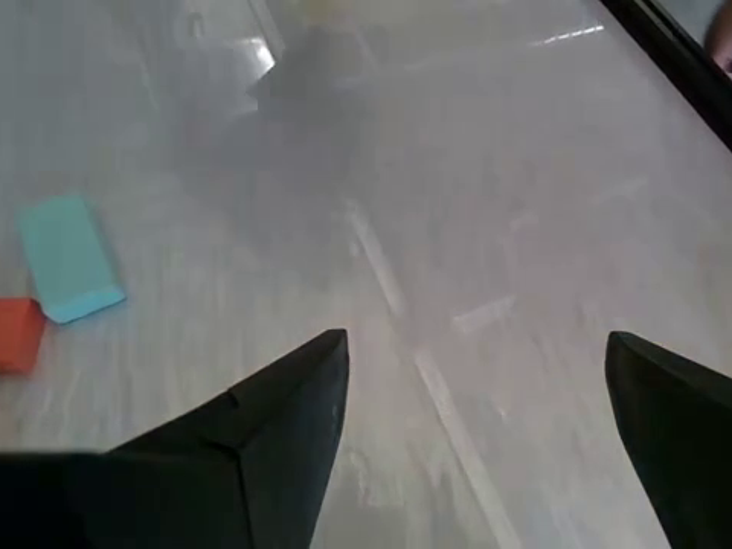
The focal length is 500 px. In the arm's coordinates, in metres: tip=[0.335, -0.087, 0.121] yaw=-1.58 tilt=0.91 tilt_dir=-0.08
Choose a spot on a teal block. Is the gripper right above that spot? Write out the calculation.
Teal block: at (78, 287)
Where the gripper would land: (425, 465)
Error right in the image: about -0.160 m
Error up in the image: about 0.069 m
Image right, in the arm's axes = (cos(yaw), sin(yaw)) = (cos(-1.58), sin(-1.58)) = (-0.009, -1.000)
Image up, in the arm's axes = (-sin(yaw), cos(yaw)) = (1.000, -0.009)
Move = error right * image right + error up * image up = -0.160 * (-0.009, -1.000) + 0.069 * (1.000, -0.009) = (0.070, 0.159) m
Goal = tip + move = (0.335, -0.087) + (0.070, 0.159) = (0.405, 0.072) m
Length of the move = sqrt(0.070^2 + 0.159^2) = 0.174 m
Lined up (within 0.02 m)? 0.174 >= 0.02, so no
